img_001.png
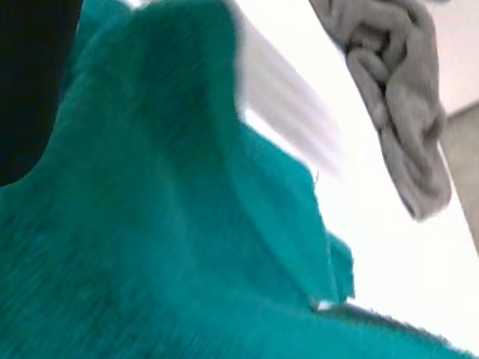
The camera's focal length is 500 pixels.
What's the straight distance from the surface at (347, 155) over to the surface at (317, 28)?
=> 15.6 cm
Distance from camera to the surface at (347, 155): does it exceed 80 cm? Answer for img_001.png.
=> no
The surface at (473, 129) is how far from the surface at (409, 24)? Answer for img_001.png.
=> 42.2 cm
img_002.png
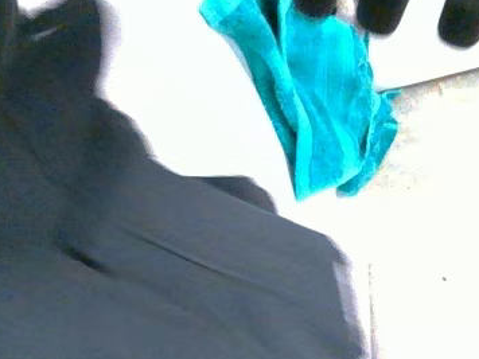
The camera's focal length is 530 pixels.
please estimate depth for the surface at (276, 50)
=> 41.5 cm
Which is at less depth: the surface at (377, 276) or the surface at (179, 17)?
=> the surface at (179, 17)
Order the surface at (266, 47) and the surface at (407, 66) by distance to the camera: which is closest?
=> the surface at (266, 47)
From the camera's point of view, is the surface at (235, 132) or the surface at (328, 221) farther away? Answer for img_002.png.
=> the surface at (328, 221)
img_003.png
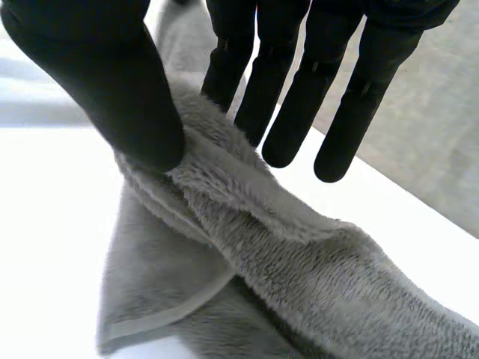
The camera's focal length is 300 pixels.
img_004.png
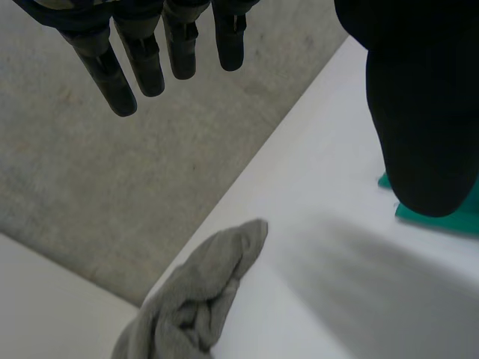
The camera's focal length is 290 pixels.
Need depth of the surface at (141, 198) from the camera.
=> 68.5 cm
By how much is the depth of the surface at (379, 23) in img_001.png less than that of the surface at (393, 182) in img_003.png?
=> 18.0 cm
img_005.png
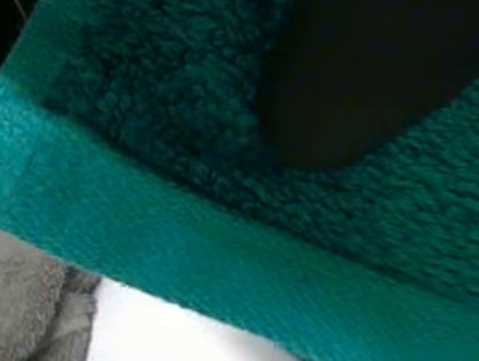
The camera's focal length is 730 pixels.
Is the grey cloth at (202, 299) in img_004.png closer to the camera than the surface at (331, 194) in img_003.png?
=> yes
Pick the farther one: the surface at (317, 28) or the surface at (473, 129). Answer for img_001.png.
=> the surface at (473, 129)
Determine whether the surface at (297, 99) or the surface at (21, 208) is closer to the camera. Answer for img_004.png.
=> the surface at (21, 208)
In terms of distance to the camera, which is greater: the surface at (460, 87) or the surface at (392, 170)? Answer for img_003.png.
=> the surface at (392, 170)
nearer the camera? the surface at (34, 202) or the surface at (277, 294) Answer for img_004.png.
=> the surface at (277, 294)
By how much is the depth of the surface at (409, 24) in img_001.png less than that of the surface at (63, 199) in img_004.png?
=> 16.5 cm
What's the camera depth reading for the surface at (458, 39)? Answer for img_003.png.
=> 55.5 cm
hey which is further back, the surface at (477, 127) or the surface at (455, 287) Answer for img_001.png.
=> the surface at (477, 127)
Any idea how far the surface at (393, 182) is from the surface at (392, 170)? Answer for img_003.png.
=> 2.9 cm
